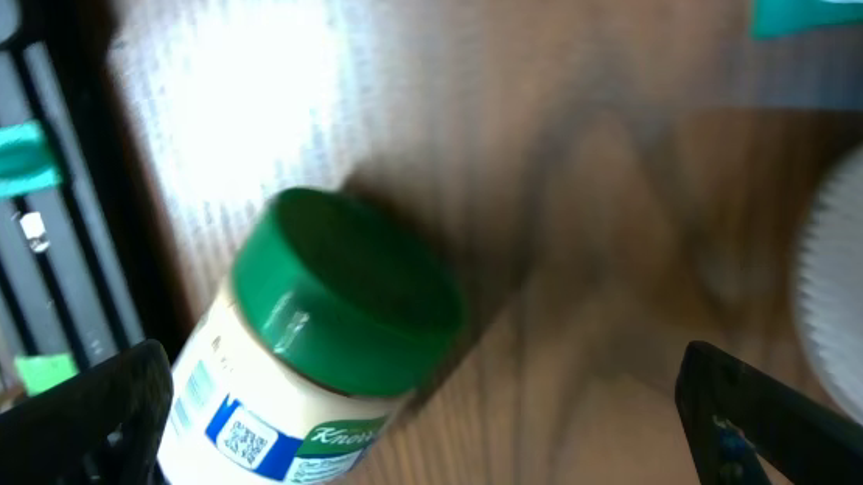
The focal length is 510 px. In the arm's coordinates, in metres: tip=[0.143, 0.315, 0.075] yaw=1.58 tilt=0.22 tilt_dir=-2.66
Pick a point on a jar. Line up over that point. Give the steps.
Jar: at (330, 327)
Spot straight below the gripper: (443, 246)
Offset right in the picture ~ -0.022 m
Offset up in the picture ~ -0.001 m
Picture right, in the arm's axes = (cos(yaw), sin(yaw)) = (cos(1.58), sin(1.58)) = (-0.009, 1.000)
Picture up, in the arm's axes = (-sin(yaw), cos(yaw)) = (-1.000, -0.009)
Move = offset right * picture right + offset up * picture up = -0.022 * (-0.009, 1.000) + (-0.001) * (-1.000, -0.009) = (0.001, -0.022) m
Goal = tip + move = (0.143, 0.315) + (0.001, -0.022) = (0.144, 0.293) m
Distance to move = sqrt(0.001**2 + (-0.022)**2) = 0.022 m
Lined up before moving (within 0.02 m)? 0.022 >= 0.02, so no
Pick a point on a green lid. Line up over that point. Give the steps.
Green lid: at (350, 300)
Spot straight below the gripper: (443, 246)
Offset right in the picture ~ -0.019 m
Offset up in the picture ~ 0.004 m
Picture right, in the arm's axes = (cos(yaw), sin(yaw)) = (cos(1.58), sin(1.58)) = (-0.009, 1.000)
Picture up, in the arm's axes = (-sin(yaw), cos(yaw)) = (-1.000, -0.009)
Move = offset right * picture right + offset up * picture up = -0.019 * (-0.009, 1.000) + 0.004 * (-1.000, -0.009) = (-0.004, -0.019) m
Goal = tip + move = (0.143, 0.315) + (-0.004, -0.019) = (0.139, 0.296) m
Distance to move = sqrt((-0.004)**2 + (-0.019)**2) = 0.019 m
Lined up before moving (within 0.02 m)? 0.019 < 0.02, so yes
